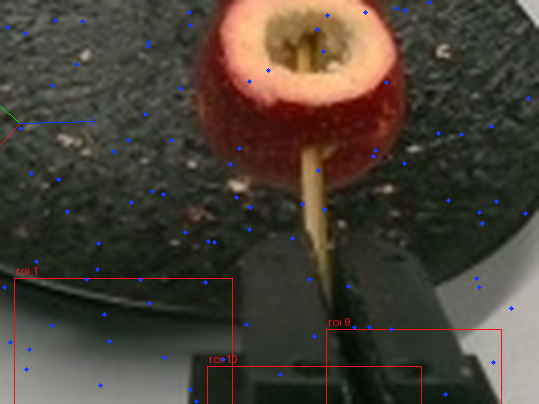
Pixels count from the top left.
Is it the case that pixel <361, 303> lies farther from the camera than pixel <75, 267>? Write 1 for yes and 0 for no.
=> 0
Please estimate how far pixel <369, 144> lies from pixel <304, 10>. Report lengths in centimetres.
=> 1.8 centimetres
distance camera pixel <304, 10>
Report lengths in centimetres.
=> 11.0 centimetres
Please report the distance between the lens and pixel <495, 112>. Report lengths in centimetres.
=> 25.7 centimetres
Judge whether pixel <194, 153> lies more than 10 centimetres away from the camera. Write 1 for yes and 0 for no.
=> 1
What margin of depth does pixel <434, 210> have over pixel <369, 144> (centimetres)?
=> 11.7 centimetres
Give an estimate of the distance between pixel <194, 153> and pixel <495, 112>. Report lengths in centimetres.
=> 8.8 centimetres
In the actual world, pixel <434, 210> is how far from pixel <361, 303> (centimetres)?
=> 13.7 centimetres
